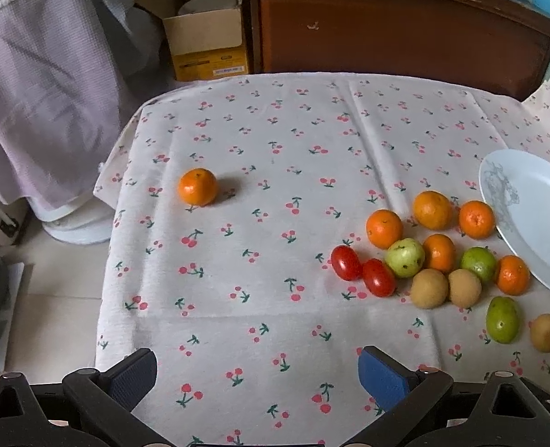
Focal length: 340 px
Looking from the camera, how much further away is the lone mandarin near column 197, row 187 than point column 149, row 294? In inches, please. About 1.7 inches
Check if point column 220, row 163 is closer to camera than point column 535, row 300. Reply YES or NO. NO
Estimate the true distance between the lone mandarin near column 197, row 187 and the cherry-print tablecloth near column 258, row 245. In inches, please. About 2.8 inches
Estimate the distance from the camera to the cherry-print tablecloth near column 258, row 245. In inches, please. About 10.4 inches
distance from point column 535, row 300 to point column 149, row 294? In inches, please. About 12.5 inches
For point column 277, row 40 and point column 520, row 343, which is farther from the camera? Point column 277, row 40
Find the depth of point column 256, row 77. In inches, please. About 16.4 inches
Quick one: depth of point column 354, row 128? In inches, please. About 14.1 inches
